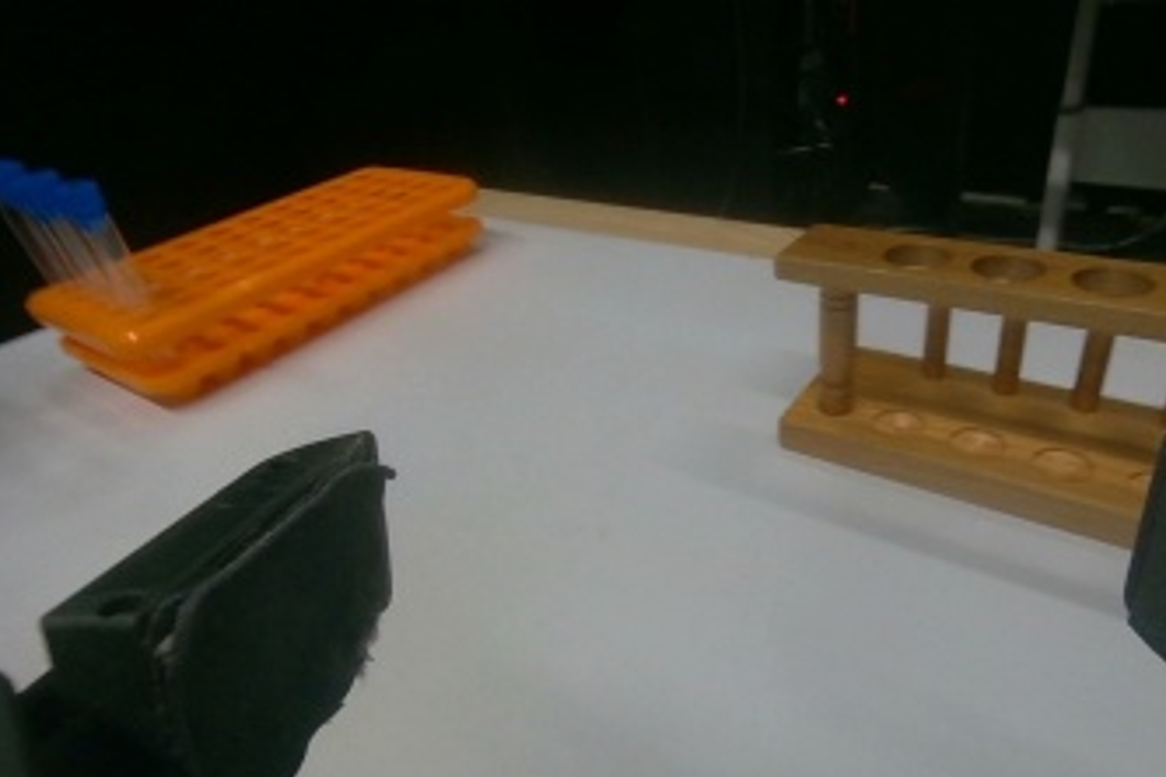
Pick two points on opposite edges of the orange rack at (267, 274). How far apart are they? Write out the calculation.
True size ≈ 23.6 cm
Opposite edges: (78, 358), (457, 213)
Size in the image = √((457 - 78)² + (358 - 213)²) = 406 px
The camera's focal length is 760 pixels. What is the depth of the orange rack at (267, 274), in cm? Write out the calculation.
Distance = focal length × true size / size in the image = 760 × 23.6 / 406 = 44.2 cm
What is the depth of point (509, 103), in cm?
160.1
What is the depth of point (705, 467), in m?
0.312
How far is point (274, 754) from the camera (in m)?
0.068
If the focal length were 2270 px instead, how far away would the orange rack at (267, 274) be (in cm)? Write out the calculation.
Distance = focal length × true size / size in the image = 2270 × 23.6 / 406 = 132.0 cm
